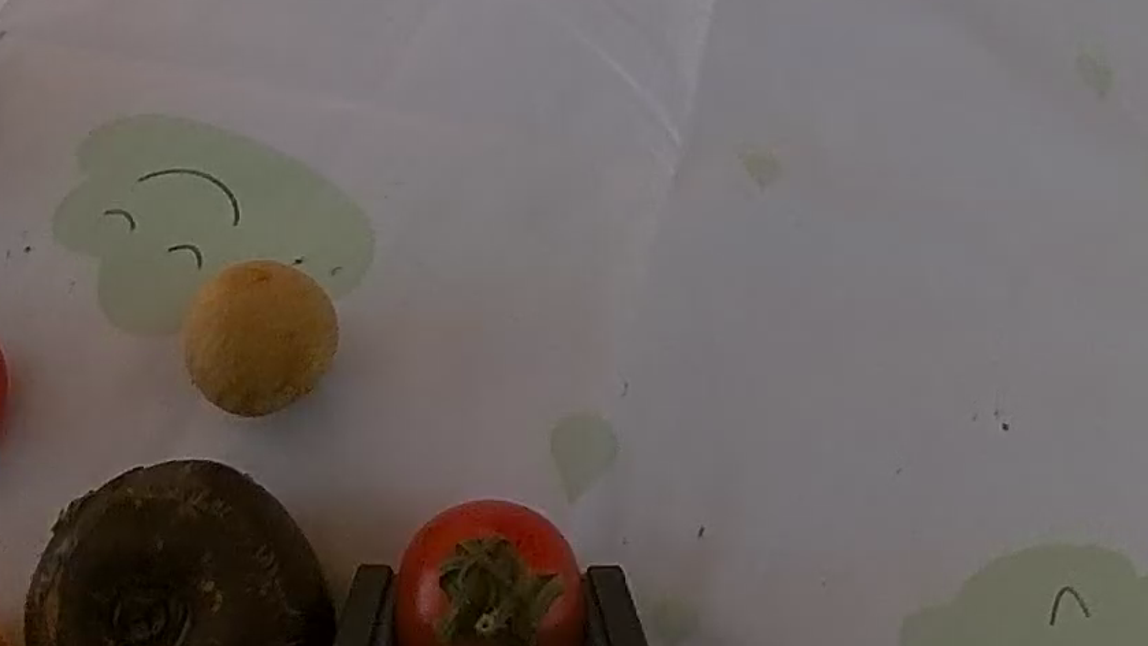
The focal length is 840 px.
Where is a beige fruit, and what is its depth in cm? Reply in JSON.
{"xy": [257, 322], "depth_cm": 12.1}
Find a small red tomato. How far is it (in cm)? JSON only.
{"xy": [486, 600], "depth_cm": 10.1}
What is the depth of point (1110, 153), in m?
0.147
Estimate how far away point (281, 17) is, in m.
0.165
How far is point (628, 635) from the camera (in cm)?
9.9
